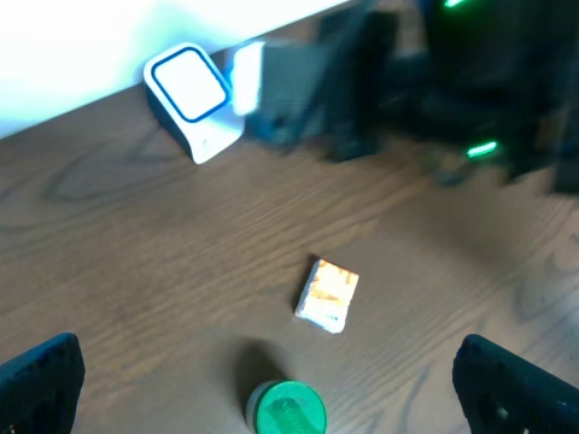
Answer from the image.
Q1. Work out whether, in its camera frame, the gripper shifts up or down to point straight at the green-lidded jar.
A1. down

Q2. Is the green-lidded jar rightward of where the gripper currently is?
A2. Yes.

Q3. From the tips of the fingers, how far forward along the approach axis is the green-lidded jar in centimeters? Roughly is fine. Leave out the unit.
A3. 17

